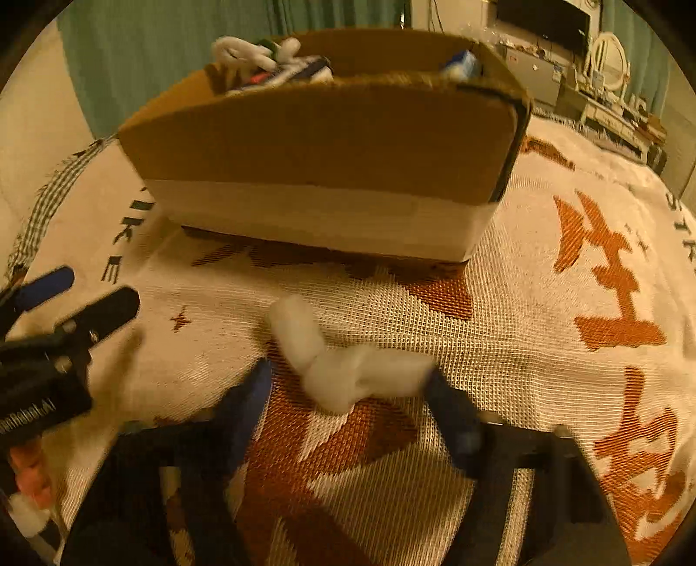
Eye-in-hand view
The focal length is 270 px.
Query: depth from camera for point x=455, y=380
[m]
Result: 0.116 m
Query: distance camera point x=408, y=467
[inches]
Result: 3.8 in
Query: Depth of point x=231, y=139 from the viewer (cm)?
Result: 9.0 cm
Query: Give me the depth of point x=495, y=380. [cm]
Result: 11.1 cm
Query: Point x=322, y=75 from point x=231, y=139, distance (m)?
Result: 0.124 m
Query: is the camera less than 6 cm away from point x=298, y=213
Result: no
